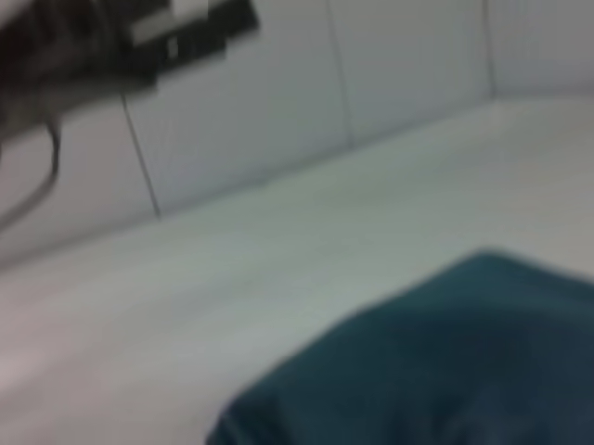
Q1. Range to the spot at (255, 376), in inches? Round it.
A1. Somewhere near 14 in.

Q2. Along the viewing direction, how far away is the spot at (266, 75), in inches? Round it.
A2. The depth is 36 in.

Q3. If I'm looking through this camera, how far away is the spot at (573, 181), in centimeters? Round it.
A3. The spot at (573, 181) sits about 63 cm away.

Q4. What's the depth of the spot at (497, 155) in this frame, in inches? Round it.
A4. About 33 in.

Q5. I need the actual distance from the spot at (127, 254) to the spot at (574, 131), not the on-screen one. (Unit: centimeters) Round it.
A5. About 69 cm apart.

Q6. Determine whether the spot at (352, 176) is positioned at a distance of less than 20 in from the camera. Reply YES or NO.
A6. NO

